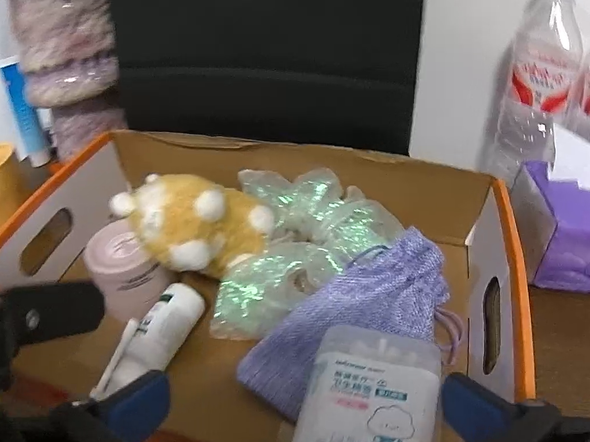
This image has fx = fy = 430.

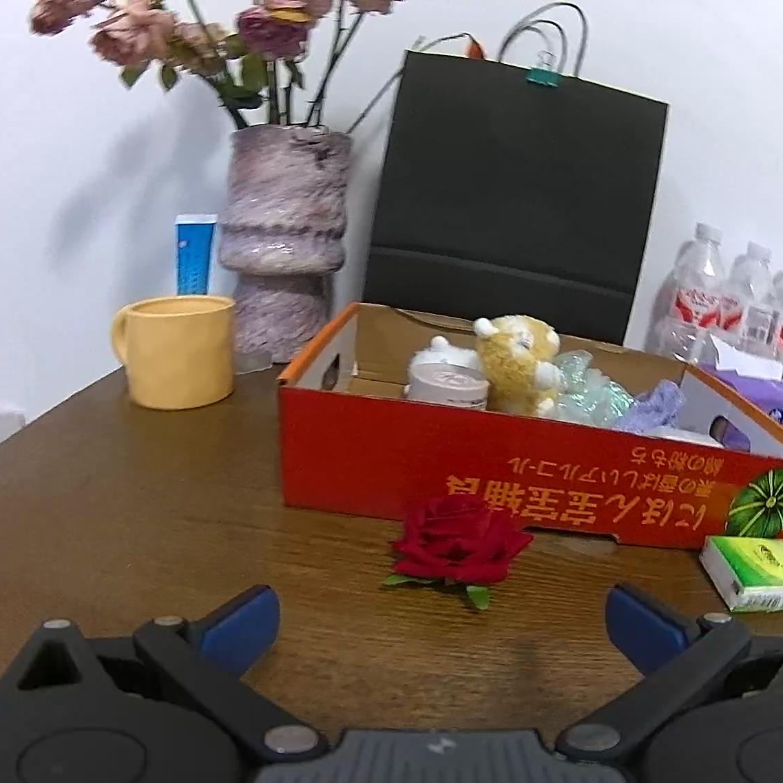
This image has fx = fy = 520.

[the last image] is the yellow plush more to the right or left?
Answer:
right
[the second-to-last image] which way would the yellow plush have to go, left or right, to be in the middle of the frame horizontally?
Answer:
right
